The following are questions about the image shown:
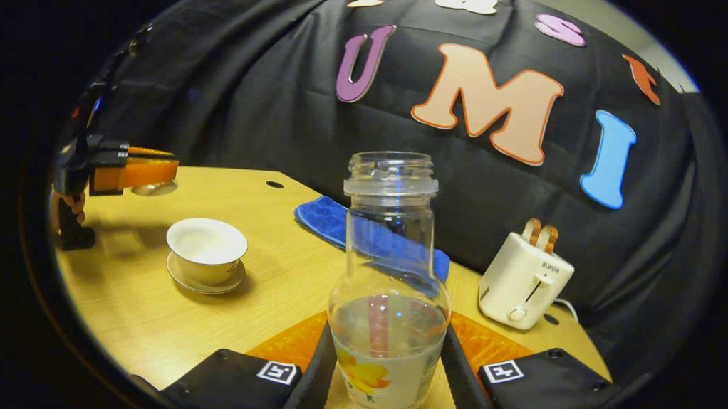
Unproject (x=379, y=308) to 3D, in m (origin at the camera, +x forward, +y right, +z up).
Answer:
(0.089, 0.006, -0.051)

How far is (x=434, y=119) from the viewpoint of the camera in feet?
1.78

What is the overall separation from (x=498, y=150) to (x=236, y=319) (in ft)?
2.01

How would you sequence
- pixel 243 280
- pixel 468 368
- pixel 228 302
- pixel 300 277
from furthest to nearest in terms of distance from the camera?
pixel 300 277, pixel 243 280, pixel 228 302, pixel 468 368

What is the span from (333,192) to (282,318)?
554mm

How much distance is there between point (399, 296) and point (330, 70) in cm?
86.2

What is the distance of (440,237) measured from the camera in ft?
1.88

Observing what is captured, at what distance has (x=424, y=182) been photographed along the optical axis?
0.09 metres

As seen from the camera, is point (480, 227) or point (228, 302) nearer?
point (228, 302)

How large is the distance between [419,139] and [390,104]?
0.501 ft

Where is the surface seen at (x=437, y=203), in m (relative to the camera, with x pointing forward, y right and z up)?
(0.566, 0.187, 0.003)

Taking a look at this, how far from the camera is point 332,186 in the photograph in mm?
730

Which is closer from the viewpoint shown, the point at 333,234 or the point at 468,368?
the point at 468,368

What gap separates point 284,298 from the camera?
0.799 feet

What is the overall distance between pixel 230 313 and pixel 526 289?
1.352 feet

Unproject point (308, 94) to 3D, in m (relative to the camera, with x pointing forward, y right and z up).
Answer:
(0.746, -0.217, 0.465)

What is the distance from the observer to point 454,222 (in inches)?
21.58

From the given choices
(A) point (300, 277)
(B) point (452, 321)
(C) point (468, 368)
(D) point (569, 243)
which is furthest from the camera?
(D) point (569, 243)

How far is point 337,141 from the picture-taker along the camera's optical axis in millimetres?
700

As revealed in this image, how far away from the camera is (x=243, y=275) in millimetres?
232

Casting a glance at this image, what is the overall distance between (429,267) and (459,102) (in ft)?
1.87

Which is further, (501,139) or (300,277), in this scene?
(501,139)

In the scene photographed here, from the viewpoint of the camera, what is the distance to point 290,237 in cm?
42.0
